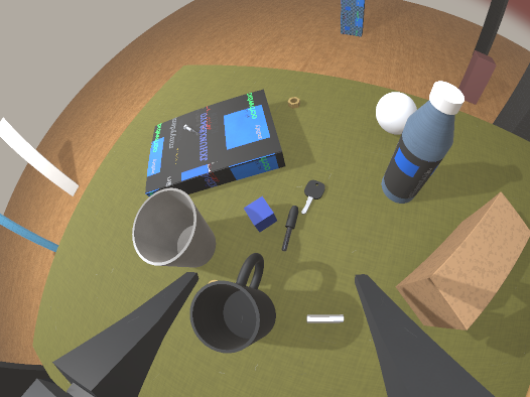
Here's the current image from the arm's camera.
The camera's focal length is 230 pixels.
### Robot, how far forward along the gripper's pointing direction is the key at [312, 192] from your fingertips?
18.4 centimeters

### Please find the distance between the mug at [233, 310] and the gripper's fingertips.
15.8 centimeters

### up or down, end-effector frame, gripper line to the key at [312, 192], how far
up by 0.7 centimeters

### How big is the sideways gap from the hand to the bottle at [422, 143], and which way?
right by 12.8 centimeters

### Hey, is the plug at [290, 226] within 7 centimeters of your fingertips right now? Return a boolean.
false

